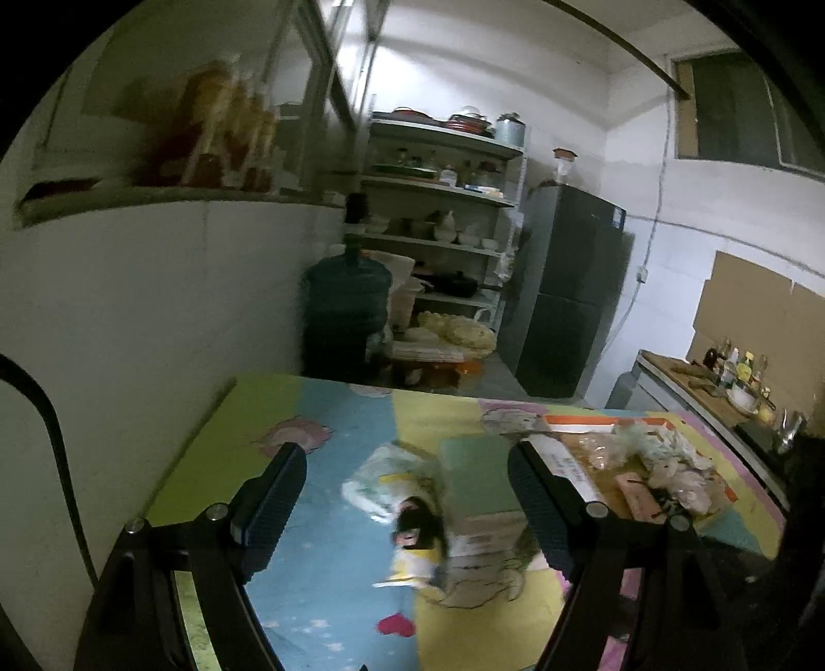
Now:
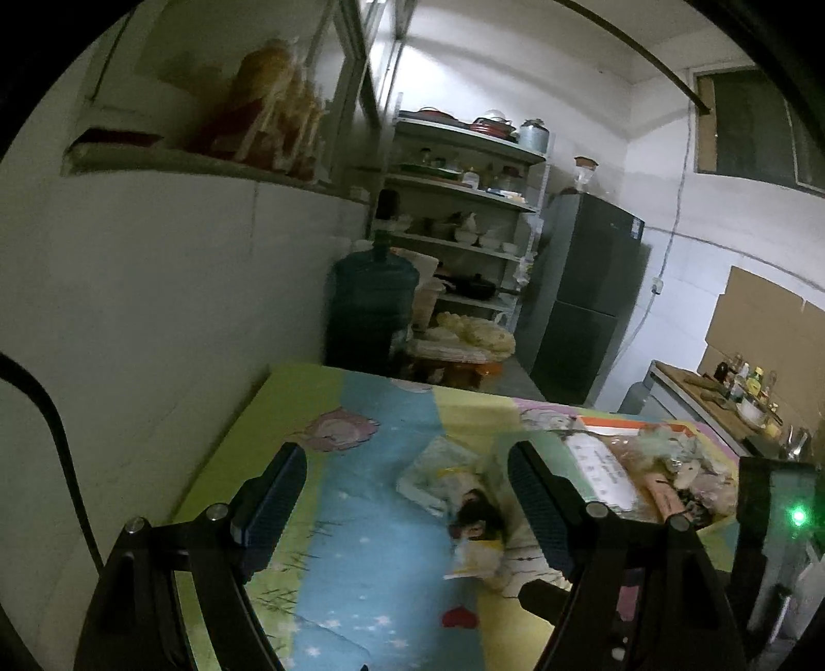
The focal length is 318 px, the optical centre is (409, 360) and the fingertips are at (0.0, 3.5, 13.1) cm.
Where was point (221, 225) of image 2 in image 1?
[170, 248]
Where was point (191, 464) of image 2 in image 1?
[155, 474]
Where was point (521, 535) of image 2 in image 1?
[467, 543]
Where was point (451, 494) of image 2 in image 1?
[392, 501]
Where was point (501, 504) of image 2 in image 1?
[443, 511]
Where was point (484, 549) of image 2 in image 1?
[416, 559]
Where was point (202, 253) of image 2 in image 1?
[152, 277]
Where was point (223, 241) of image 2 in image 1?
[172, 263]
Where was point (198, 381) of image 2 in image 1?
[158, 395]
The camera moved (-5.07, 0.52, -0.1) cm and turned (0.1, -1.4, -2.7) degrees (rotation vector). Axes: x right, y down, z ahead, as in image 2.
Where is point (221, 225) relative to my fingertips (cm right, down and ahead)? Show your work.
Match in image 1: (170, 248)
Lens distortion: too large to triangulate
Depth by eye ~ 24.2 cm
Right of the camera ~ -17.7 cm
Down from the camera ~ -12.7 cm
From the fingertips = (right, down, depth) - fingertips = (-17.7, -12.7, 24.2) - (0.0, 3.5, 13.1) = (-17.7, -16.2, 11.1) cm
Would closing now pinch that exact spot? no
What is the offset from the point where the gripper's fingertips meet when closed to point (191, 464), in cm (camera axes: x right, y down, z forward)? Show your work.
Match in image 1: (155, 474)
Lens distortion: too large to triangulate
Depth by eye ~ 23.1 cm
Right of the camera ~ -20.2 cm
Down from the camera ~ 9.6 cm
From the fingertips = (right, down, depth) - fingertips = (-20.2, 9.6, 23.1) - (0.0, 3.5, 13.1) = (-20.2, 6.1, 10.0) cm
Would closing now pinch that exact spot? no
